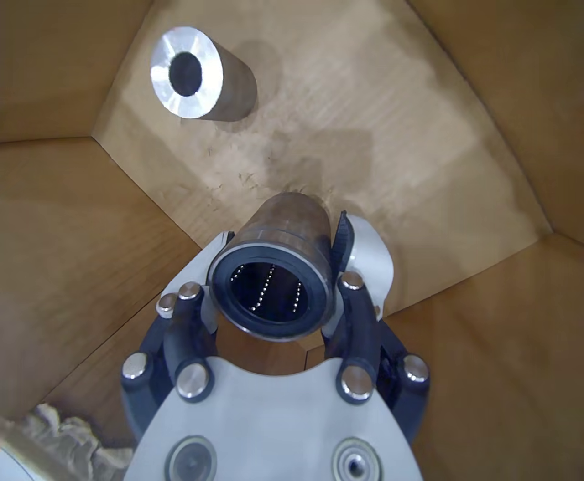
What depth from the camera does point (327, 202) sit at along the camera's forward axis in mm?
154

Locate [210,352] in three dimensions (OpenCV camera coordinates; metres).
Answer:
(-0.027, 0.044, 0.076)

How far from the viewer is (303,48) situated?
122 mm

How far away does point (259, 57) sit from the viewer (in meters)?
0.130

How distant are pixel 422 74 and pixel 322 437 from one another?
6.49 inches

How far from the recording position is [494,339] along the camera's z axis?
110 mm

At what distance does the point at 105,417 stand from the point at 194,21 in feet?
0.738

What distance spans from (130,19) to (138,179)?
112 mm

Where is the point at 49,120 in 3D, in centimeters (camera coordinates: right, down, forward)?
(-16.5, -7.7, 14.0)

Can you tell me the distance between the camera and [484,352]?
10.9 centimetres

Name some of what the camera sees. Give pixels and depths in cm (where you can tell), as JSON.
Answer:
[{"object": "bearing", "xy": [273, 292], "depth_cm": 10.5}, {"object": "sleeve", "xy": [200, 75]}]

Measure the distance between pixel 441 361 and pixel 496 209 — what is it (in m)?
0.101

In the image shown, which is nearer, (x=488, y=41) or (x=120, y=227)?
(x=488, y=41)

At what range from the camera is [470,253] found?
0.143 meters

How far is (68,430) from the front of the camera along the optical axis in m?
0.079

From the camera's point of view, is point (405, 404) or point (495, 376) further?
point (495, 376)

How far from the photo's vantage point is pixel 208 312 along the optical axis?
94mm

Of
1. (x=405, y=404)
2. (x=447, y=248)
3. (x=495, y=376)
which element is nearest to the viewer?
(x=405, y=404)
